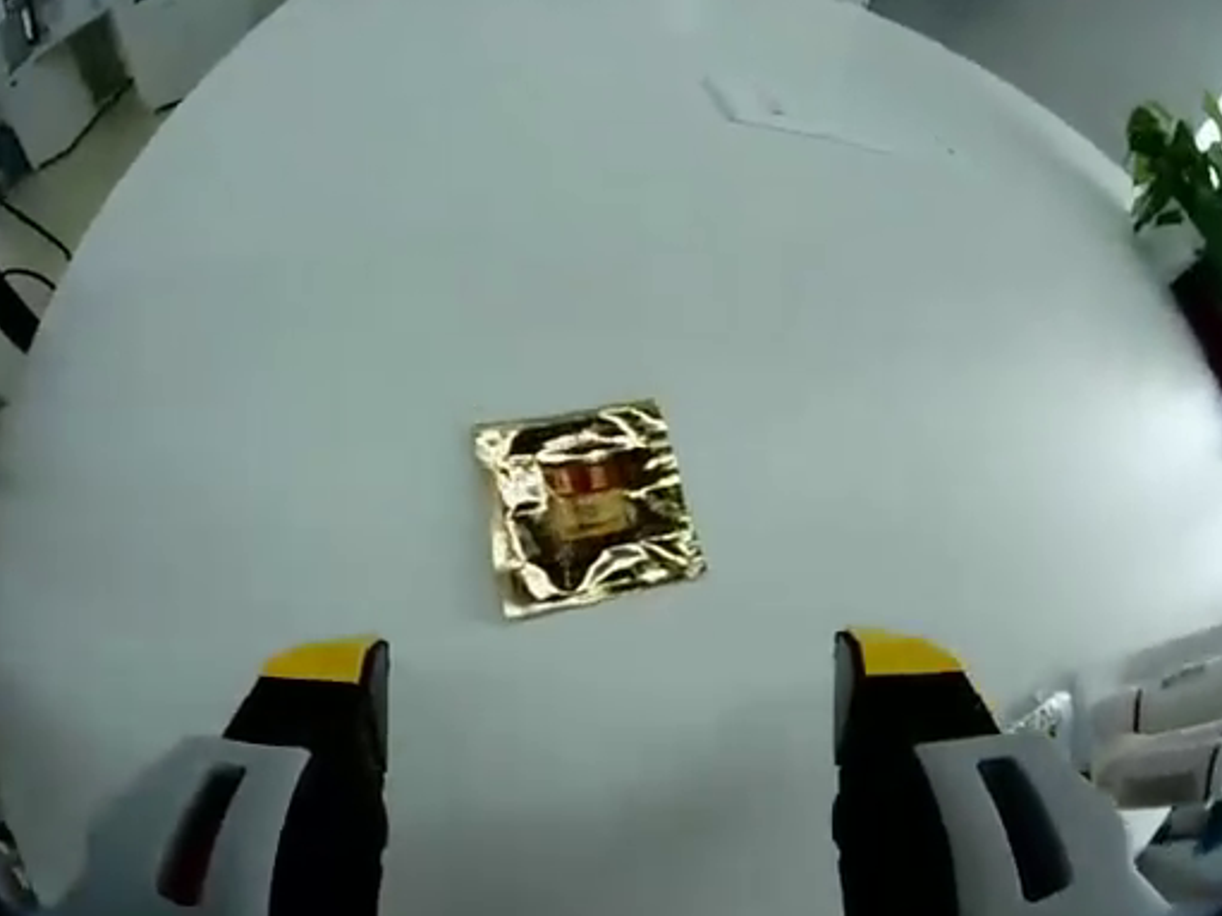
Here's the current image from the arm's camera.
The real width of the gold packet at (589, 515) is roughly 6.2 cm.
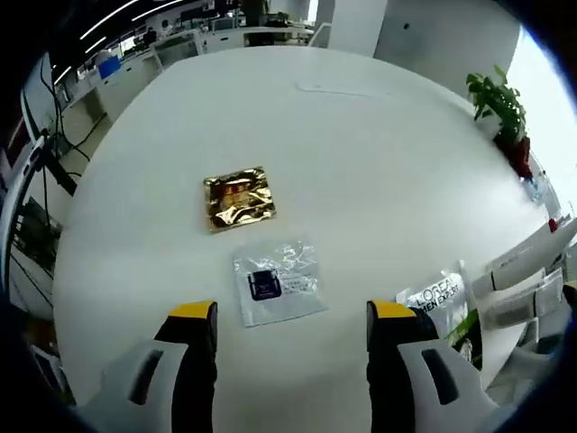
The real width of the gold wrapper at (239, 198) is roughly 6.2 cm.
